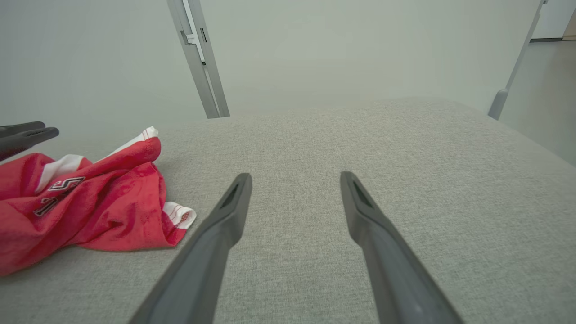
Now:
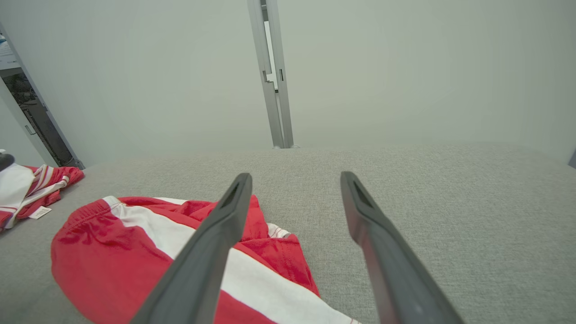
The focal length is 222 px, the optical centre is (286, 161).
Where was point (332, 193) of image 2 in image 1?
[250, 160]
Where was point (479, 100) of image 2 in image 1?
[407, 58]
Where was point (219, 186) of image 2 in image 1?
hidden
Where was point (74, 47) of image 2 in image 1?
out of view
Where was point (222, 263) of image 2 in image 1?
on the gripper
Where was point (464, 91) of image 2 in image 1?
[393, 49]
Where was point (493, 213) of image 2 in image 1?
[409, 162]
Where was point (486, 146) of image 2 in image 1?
[409, 100]
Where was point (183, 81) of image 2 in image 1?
[83, 47]
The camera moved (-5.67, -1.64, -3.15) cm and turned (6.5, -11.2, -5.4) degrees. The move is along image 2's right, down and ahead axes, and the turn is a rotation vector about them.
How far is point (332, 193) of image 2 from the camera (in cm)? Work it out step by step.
Same point in image 1: (250, 160)
Lens distortion: small
Corrected for the turn = (250, 160) rotated by (-6.5, 11.2, 5.4) degrees = (293, 184)
Disparity in x = 293 - 332 = -39 px
Pixels from centre = 293 - 286 = 7 px
Depth = (focal length * move right - pixels from centre * move ahead) / disparity = (222 * (-5.67) - 7 * (-3.15)) / (-39) = (-1258.74 - (-22.05)) / (-39) = -1236.69 / (-39) = 31.7 cm
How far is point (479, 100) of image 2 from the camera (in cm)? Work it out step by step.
Same point in image 1: (407, 58)
Lens distortion: too large to triangulate
Depth: about 62.9 cm
